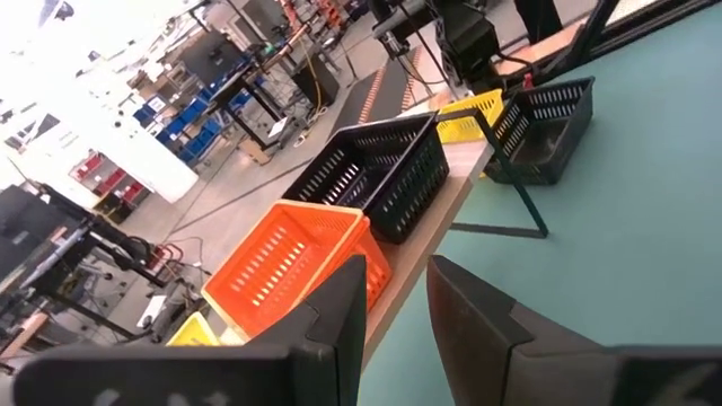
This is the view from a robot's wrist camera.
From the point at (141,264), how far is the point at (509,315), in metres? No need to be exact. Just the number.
3.8
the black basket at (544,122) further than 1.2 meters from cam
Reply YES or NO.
NO.
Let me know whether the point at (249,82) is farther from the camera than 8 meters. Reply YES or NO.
NO.
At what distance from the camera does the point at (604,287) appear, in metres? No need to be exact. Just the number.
0.3
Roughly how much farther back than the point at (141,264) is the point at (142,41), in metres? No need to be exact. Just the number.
1.1
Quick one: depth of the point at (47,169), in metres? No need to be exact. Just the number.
4.3
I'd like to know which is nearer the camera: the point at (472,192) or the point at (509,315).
point at (509,315)
